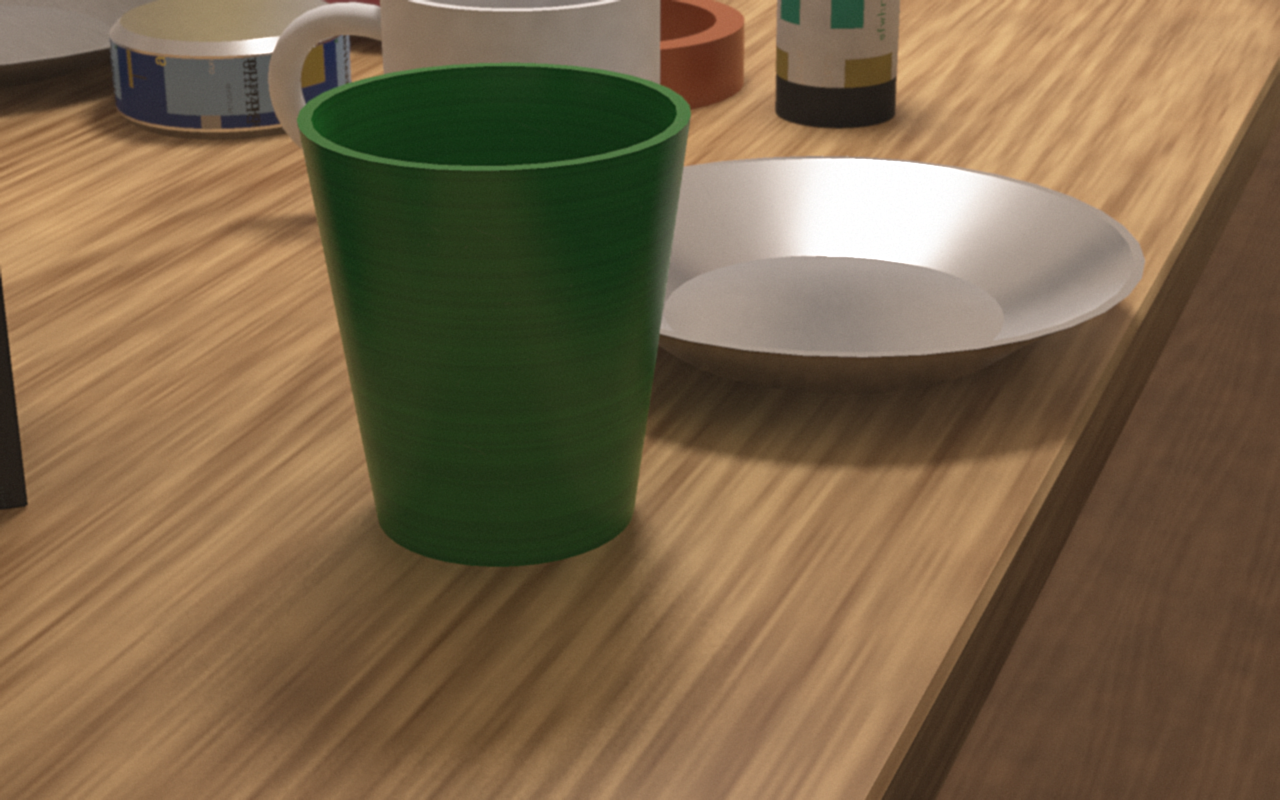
Query: distance from camera to the point at (463, 108)? Reply in plain English.
Result: Judging by eye, the point at (463, 108) is 54.2 cm from the camera.
Query: How far back from the lens is the cup at (499, 295)? Reply in plain English.
Result: The depth of the cup at (499, 295) is 48.0 cm.
Query: How far away does the plate at (878, 271) sit from the point where this was shot? Reply in plain English.
Result: In camera coordinates, the plate at (878, 271) has a depth of 67.9 cm.
Query: Which is farther away in this picture, the can at (213, 66) or the point at (806, 311)? Reply in plain English.
Result: Depth comparison of the can at (213, 66) and the point at (806, 311): the farther is the can at (213, 66).
Query: Quick one: the point at (1130, 448) nearer the lens than the point at (1116, 772)?
Result: No
Query: Tell me if the point at (509, 87) is beyond 40 cm from the camera.
Result: Yes
Query: Am I right that the point at (1039, 227) is closer to the camera than the point at (1140, 31), or not?
Result: Yes
